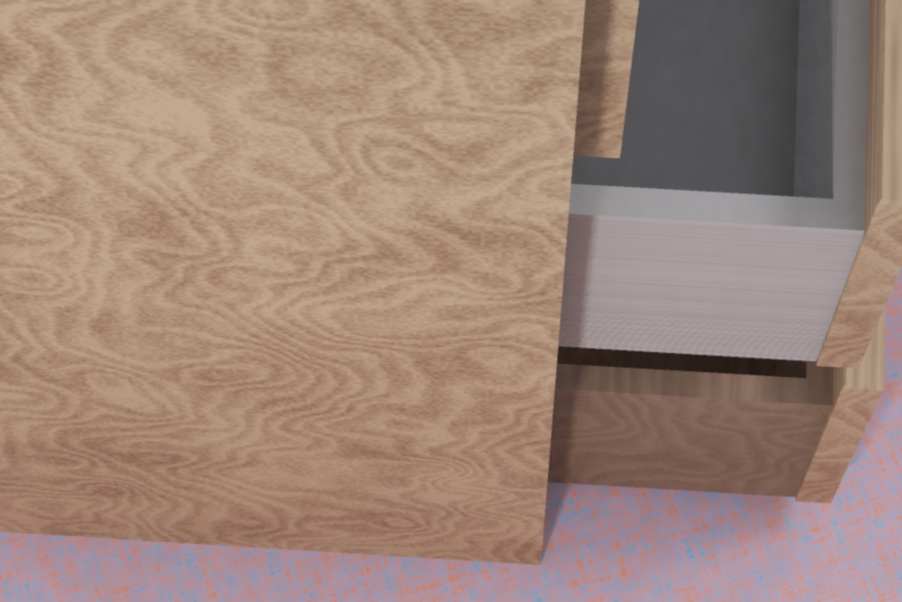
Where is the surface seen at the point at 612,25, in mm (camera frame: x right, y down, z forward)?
(34, -58, 595)

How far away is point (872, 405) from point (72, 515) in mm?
274

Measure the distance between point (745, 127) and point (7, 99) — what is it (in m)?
0.30

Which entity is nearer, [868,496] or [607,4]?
[607,4]

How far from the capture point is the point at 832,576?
0.96 metres

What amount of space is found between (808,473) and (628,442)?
62 millimetres

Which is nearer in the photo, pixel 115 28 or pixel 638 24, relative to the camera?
pixel 115 28

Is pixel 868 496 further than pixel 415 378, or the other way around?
pixel 868 496

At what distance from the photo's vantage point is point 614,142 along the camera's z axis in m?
0.66

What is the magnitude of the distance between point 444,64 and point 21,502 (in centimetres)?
41.1

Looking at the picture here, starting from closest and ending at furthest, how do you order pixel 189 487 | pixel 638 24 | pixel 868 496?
1. pixel 638 24
2. pixel 189 487
3. pixel 868 496

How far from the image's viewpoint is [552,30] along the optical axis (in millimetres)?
542

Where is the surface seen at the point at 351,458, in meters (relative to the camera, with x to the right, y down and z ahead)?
(-0.030, 0.047, 0.850)

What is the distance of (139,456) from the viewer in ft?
2.84

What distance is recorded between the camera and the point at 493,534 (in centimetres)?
93.0

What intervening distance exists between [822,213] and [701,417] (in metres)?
0.17

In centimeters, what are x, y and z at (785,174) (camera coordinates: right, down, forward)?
(9.8, -3.7, 82.7)

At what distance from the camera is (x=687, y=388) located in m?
0.85

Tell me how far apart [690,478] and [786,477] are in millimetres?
32

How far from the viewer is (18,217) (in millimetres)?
664

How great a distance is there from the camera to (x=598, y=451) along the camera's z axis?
91.8 cm

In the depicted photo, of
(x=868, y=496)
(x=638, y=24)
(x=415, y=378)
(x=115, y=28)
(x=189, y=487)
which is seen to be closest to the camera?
(x=115, y=28)

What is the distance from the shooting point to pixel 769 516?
971 millimetres
